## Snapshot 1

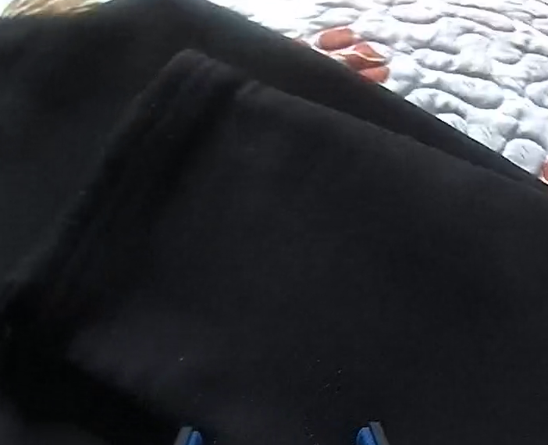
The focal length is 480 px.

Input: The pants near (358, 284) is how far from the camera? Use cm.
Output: 13.1 cm.
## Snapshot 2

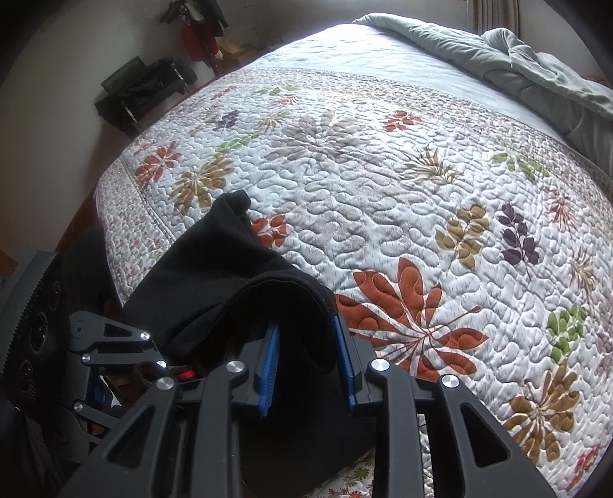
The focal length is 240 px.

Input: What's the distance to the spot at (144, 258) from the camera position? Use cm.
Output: 33.9 cm.
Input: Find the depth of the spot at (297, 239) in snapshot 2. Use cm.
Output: 27.4 cm.
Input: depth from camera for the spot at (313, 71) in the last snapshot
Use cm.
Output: 57.7 cm.
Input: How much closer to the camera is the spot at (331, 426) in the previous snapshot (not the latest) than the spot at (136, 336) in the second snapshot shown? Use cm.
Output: 3.0 cm.
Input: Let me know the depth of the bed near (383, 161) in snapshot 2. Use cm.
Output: 30.0 cm.
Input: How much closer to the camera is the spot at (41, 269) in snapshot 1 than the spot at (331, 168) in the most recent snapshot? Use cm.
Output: 18.4 cm.
